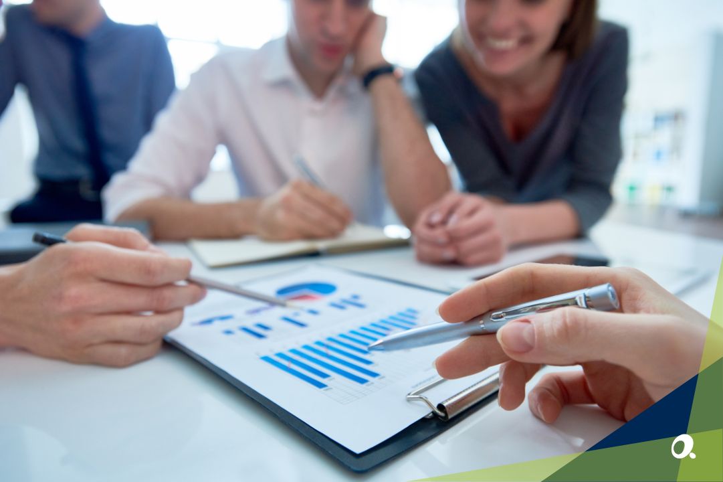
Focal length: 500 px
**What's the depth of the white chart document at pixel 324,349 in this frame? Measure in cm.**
around 36.1 cm

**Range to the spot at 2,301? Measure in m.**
around 0.366 m

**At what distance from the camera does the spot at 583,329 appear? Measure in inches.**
around 8.7 in

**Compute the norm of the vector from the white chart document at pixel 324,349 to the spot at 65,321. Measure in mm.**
around 184 mm

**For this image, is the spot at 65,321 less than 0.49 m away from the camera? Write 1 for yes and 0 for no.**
1

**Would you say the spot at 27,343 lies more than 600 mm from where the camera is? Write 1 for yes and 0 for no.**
0

